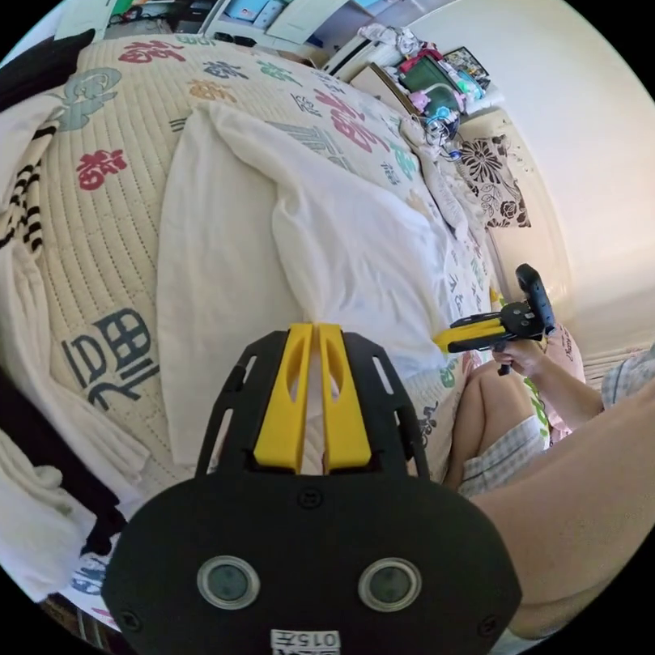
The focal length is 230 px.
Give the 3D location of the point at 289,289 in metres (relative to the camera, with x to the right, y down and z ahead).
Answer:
(-0.040, -0.040, 0.234)

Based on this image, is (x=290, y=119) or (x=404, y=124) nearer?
(x=290, y=119)

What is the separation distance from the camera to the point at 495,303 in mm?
1054

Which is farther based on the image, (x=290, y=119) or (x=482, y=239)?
(x=482, y=239)

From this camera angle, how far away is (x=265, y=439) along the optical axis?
2.59 inches

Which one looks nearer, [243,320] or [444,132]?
[243,320]

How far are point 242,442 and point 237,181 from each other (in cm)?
25.3

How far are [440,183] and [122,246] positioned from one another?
944 mm

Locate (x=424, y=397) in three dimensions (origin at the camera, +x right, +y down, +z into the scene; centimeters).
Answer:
(17.9, 13.0, 38.6)

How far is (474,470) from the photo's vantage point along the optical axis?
15.49 inches

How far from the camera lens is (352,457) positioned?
0.06 metres

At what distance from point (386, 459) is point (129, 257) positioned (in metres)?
0.22

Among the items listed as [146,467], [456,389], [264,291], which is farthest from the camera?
[456,389]

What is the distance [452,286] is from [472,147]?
1.34 m

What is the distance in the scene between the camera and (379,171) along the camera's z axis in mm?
449

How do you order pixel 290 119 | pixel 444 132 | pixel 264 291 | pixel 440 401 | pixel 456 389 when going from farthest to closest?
pixel 444 132 > pixel 456 389 > pixel 440 401 > pixel 290 119 > pixel 264 291

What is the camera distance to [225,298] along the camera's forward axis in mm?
189

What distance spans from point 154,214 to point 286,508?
23.2cm

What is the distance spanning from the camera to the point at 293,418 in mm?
73

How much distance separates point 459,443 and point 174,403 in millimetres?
597

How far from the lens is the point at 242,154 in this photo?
0.677 feet

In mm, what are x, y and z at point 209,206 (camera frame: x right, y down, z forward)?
(-115, -117, 183)

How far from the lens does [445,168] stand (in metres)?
0.97
